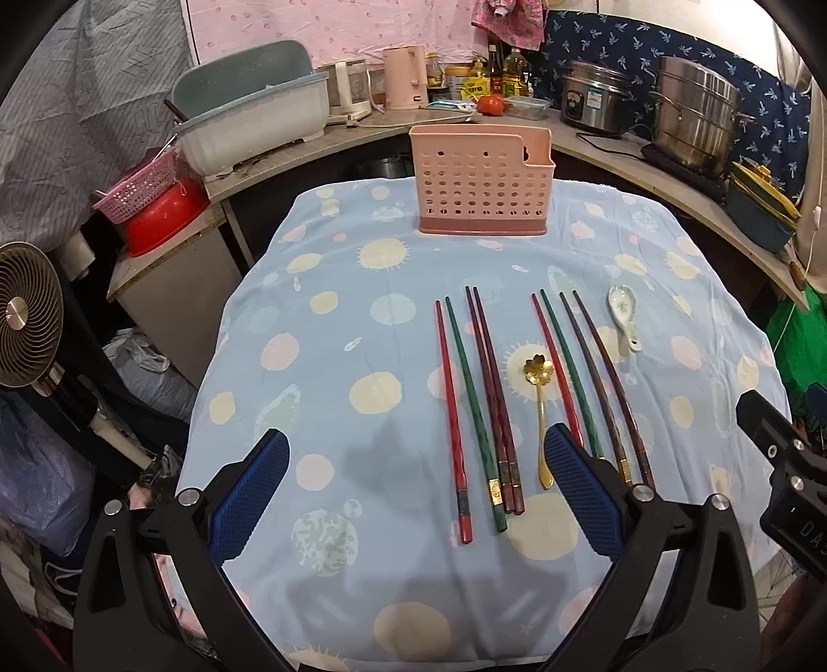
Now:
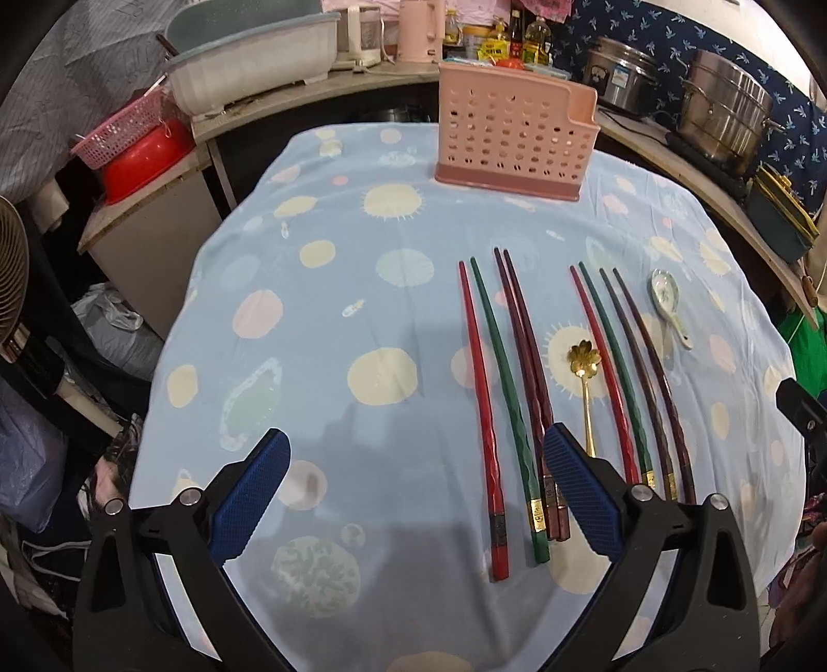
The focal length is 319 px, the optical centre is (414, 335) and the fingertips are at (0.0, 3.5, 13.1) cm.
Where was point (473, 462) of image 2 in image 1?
[443, 453]
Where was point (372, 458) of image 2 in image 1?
[366, 452]
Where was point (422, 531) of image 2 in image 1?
[404, 505]
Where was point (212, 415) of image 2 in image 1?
[247, 428]
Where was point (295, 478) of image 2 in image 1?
[308, 467]
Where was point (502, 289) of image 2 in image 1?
[470, 320]
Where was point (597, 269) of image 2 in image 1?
[557, 293]
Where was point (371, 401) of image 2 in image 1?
[366, 411]
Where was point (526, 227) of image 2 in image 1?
[495, 265]
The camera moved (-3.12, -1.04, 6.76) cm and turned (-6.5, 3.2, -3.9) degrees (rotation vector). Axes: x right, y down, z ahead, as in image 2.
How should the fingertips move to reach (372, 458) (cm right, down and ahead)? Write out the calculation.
In image 1: (366, 452)
Lens distortion: small
Corrected for the turn = (366, 452) rotated by (6.5, -3.2, 3.9) degrees = (343, 409)
Shift in y = 409 - 458 = -49 px
Pixels from centre = 409 - 335 = 74 px
Depth = (focal length × move down - pixels from centre × move ahead) / shift = (319 × (-1.04) - 74 × 6.76) / (-49) = (-331.76 - 500.24) / (-49) = -832 / (-49) = 17.0 cm
Right of the camera ≈ -2.4 cm
Down from the camera ≈ 7.0 cm
Offset = (right, down, depth) - fingertips = (-2.4, 7.0, 17.0) - (0.0, 3.5, 13.1) = (-2.4, 3.5, 3.9) cm
Between the fingers? no
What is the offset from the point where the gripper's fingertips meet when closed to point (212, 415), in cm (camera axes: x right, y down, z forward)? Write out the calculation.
In image 1: (247, 428)
Lens distortion: significant, but it mostly cancels in the depth
Corrected for the turn = (247, 428) rotated by (6.5, -3.2, 3.9) degrees = (223, 380)
Shift in y = 380 - 415 = -35 px
Pixels from centre = 380 - 335 = 45 px
Depth = (focal length × move down - pixels from centre × move ahead) / shift = (319 × (-1.04) - 45 × 6.76) / (-35) = (-331.76 - 304.2) / (-35) = -635.96 / (-35) = 18.2 cm
Right of the camera ≈ -13.9 cm
Down from the camera ≈ 5.5 cm
Offset = (right, down, depth) - fingertips = (-13.9, 5.5, 18.2) - (0.0, 3.5, 13.1) = (-13.9, 2.0, 5.1) cm
Between the fingers? no
